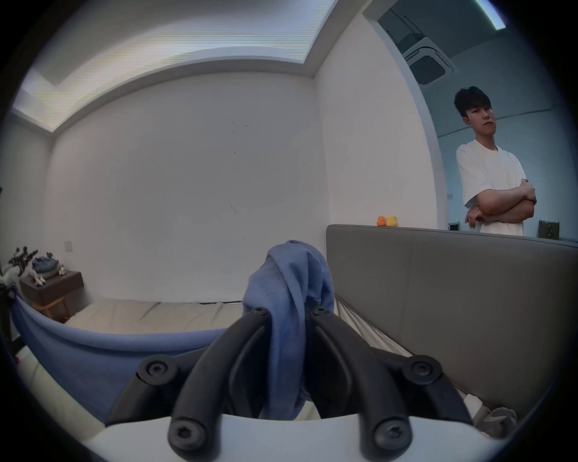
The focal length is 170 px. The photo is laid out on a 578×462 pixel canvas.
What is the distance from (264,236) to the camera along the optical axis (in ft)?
3.663

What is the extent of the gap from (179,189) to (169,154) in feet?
0.921

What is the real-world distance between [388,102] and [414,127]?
0.203 m

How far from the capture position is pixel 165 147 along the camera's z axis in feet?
2.987

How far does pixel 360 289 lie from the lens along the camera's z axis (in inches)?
33.00

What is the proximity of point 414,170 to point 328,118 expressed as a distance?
87.8 cm

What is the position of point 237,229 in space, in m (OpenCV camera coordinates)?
(-0.333, -0.010, 1.074)

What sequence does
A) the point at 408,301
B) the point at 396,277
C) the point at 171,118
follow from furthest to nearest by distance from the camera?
1. the point at 171,118
2. the point at 396,277
3. the point at 408,301

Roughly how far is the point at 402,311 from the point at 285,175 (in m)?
1.030

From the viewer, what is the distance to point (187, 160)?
3.158 ft

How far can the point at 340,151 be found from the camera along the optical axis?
1020 millimetres

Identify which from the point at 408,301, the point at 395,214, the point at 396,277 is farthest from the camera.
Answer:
the point at 395,214

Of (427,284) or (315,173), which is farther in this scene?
(315,173)

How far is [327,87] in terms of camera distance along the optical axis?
1009 mm

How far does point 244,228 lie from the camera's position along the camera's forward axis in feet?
3.554

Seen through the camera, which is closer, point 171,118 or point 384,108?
point 384,108

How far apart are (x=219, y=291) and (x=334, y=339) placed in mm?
1172

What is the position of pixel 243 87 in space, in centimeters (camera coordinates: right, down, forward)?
(-35.6, -112.7, 100.5)

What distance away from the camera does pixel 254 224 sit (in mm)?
1096

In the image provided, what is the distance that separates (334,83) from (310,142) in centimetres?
50.7

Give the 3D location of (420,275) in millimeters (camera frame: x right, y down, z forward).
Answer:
(451, 151, 461)

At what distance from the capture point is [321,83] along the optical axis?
1.062 meters

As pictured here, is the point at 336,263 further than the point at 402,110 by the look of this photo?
Yes
